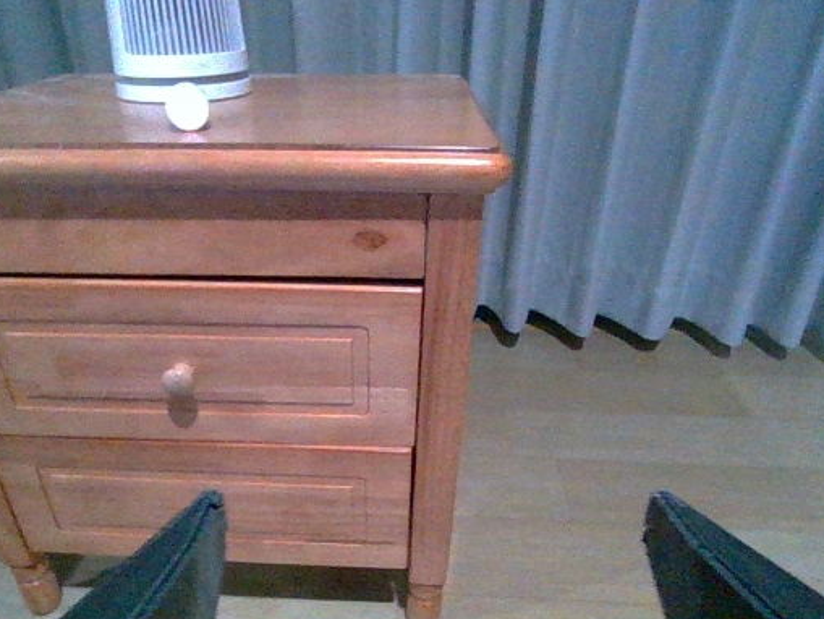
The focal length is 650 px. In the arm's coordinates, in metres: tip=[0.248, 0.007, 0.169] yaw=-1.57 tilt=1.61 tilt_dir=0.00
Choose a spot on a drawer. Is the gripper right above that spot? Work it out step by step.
Drawer: at (298, 363)
Going straight down, the gripper lands: below the image
Error right in the image ≈ -0.080 m
Error up in the image ≈ 0.388 m
Image right, in the arm's axes = (cos(yaw), sin(yaw)) = (cos(-1.57), sin(-1.57)) = (0.001, -1.000)
Image up, in the arm's axes = (-sin(yaw), cos(yaw)) = (1.000, 0.001)
Move = error right · image right + error up · image up = -0.080 · (0.001, -1.000) + 0.388 · (1.000, 0.001) = (0.388, 0.080) m
Target = tip + move = (0.248, 0.007) + (0.388, 0.080) = (0.636, 0.087) m
Length of the move = √(0.388² + 0.080²) = 0.396 m
Lined up (within 0.02 m)? 0.396 ≥ 0.02, so no
